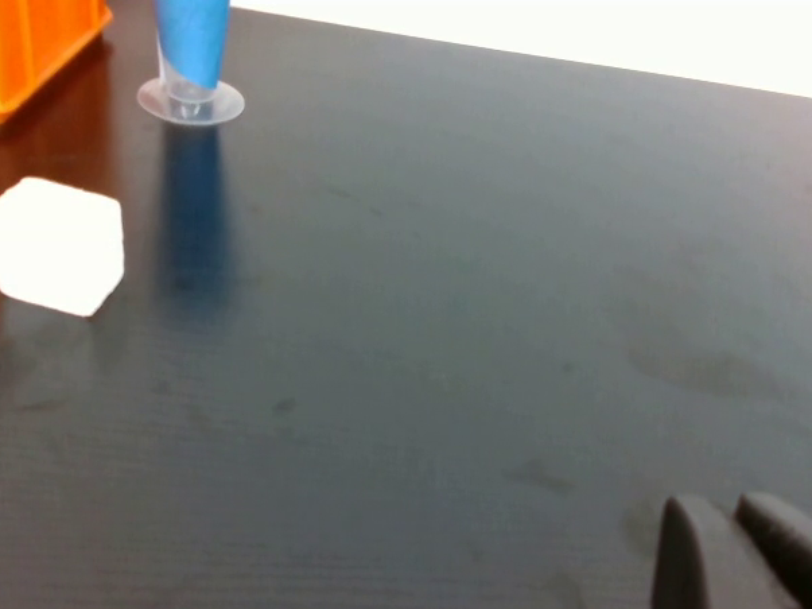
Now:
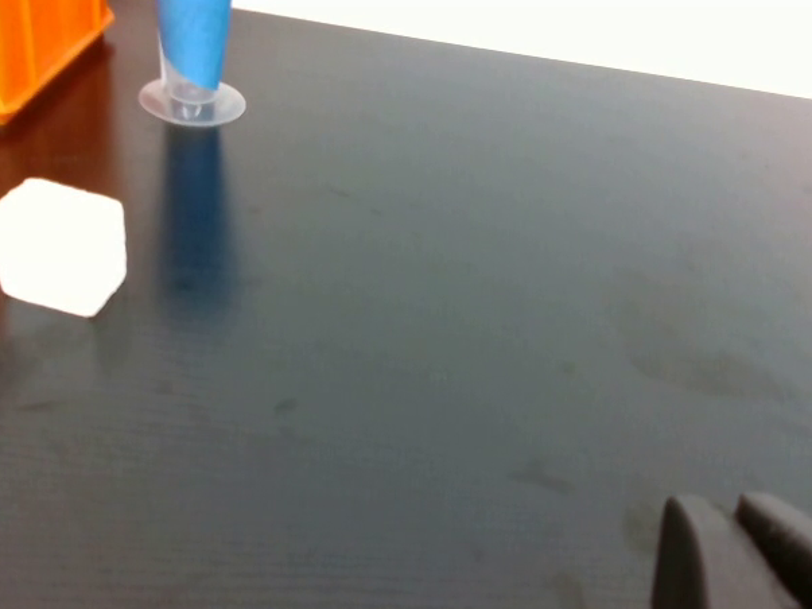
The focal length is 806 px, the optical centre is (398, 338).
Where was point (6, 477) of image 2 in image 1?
[2, 477]
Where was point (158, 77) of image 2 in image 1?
[156, 76]
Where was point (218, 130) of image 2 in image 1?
[217, 128]
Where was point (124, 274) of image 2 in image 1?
[122, 273]
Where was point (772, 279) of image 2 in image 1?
[772, 278]
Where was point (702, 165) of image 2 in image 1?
[702, 164]
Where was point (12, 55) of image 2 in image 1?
[10, 54]
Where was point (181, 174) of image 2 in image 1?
[179, 173]
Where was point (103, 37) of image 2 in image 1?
[101, 35]
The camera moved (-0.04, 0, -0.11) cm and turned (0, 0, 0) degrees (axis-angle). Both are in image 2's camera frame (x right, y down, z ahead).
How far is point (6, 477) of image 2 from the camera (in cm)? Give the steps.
In image 1: (2, 477)
Lens distortion: small
Corrected for the turn = (2, 477) rotated by (0, 0, 0) degrees = (2, 477)
Disparity in x = 2 - 6 = -4 px, too small to triangulate
Estimated depth: about 22.8 cm
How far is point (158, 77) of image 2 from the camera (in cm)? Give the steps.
In image 1: (156, 76)
Lens distortion: small
Corrected for the turn = (156, 76) rotated by (0, 0, 0) degrees = (156, 76)
Disparity in x = 156 - 158 = -2 px, too small to triangulate
Estimated depth: about 44.5 cm
